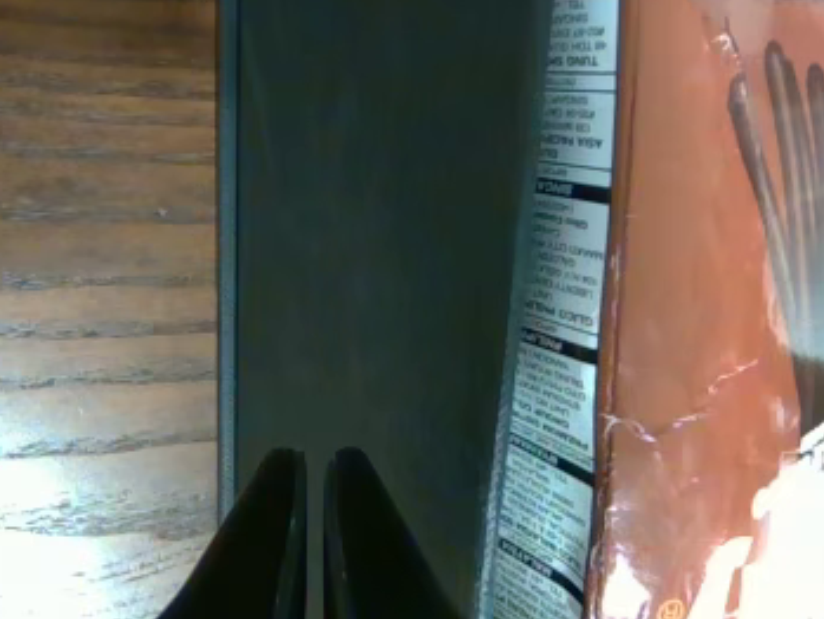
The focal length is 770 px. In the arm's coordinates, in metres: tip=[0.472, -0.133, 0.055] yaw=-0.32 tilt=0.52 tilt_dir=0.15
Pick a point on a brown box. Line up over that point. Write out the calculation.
Brown box: at (737, 121)
Where the gripper would land: (156, 320)
Offset right in the image ≈ 0.041 m
Offset up in the image ≈ 0.046 m
Image right, in the arm's axes = (cos(yaw), sin(yaw)) = (cos(-0.32), sin(-0.32)) = (0.949, -0.315)
Image up, in the arm's axes = (-sin(yaw), cos(yaw)) = (0.315, 0.949)
Move = offset right * image right + offset up * image up = 0.041 * (0.949, -0.315) + 0.046 * (0.315, 0.949) = (0.053, 0.031) m
Goal = tip + move = (0.472, -0.133) + (0.053, 0.031) = (0.525, -0.102) m
Distance to move = sqrt(0.053^2 + 0.031^2) = 0.061 m
Lined up before moving (within 0.02 m)? 0.061 >= 0.02, so no
